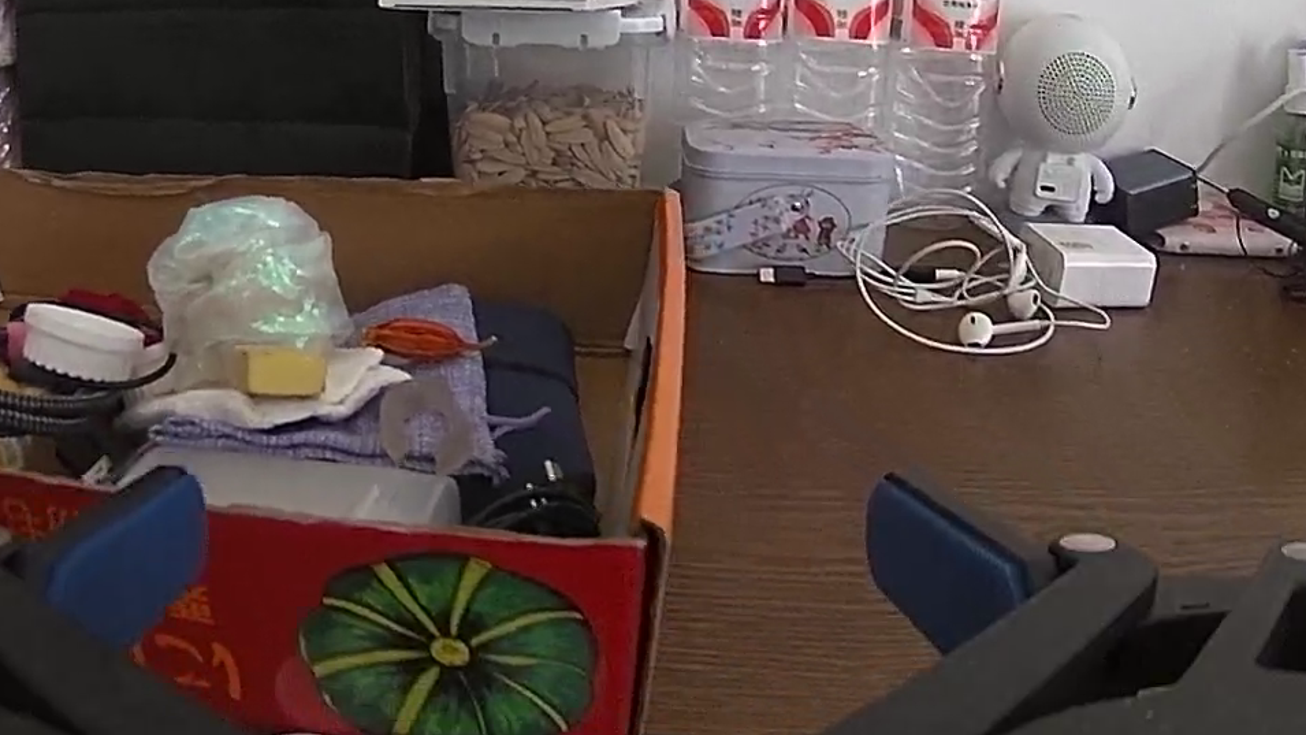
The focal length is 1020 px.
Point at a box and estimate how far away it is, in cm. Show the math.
Pixel: (549, 97)
Edges: (449, 104), (650, 92)
Span in the image = sqrt((650 - 449)**2 + (104 - 92)**2) = 201 px
Actual span ~ 10.4 cm
Depth = focal length * actual span / span in the image = 1020 * 10.4 / 201 = 52.8 cm
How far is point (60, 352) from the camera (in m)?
0.30
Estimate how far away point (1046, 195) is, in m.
0.55
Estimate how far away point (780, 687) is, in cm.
23.0
